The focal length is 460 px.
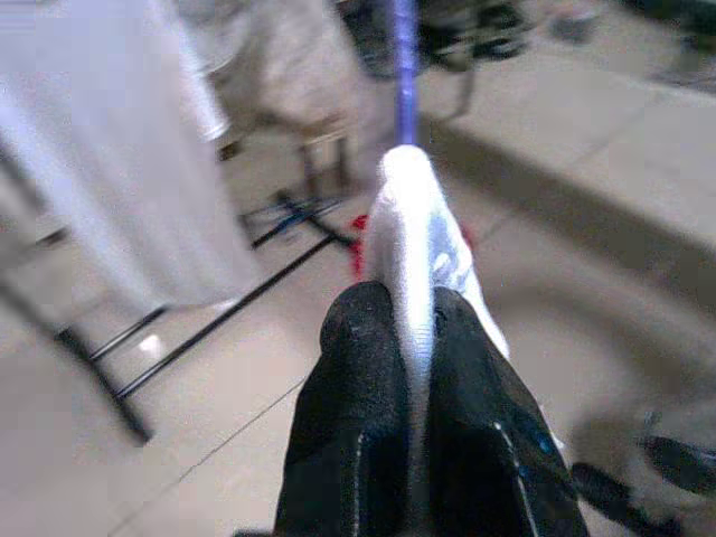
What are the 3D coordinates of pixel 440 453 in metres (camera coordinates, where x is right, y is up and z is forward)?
(0.011, -0.025, 0.061)

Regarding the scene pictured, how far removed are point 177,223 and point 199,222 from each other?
0.144 ft

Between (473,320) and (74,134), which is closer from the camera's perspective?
(473,320)

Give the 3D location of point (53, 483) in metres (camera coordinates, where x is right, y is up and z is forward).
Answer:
(-0.610, -0.423, 0.900)

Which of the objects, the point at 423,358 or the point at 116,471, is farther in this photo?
the point at 116,471

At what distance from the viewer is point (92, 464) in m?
0.917

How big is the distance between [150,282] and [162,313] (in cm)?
13.2

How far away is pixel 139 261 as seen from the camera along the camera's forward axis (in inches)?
38.83

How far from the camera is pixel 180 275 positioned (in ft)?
3.358

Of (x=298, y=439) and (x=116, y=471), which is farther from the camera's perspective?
(x=116, y=471)

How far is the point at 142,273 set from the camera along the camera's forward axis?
1.015 metres

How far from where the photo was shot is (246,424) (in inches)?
37.00

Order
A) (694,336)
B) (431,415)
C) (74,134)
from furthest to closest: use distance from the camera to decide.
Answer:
(694,336), (74,134), (431,415)

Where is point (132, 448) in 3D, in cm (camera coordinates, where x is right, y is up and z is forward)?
(-46.9, -36.5, 93.1)

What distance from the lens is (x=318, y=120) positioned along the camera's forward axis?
924 millimetres

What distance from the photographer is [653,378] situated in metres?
0.932

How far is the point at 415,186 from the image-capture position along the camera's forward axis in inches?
2.98

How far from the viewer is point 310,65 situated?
33.53 inches

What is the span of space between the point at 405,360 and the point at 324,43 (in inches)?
34.68

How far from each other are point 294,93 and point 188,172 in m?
0.255

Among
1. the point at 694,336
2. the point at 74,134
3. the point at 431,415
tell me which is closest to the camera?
the point at 431,415
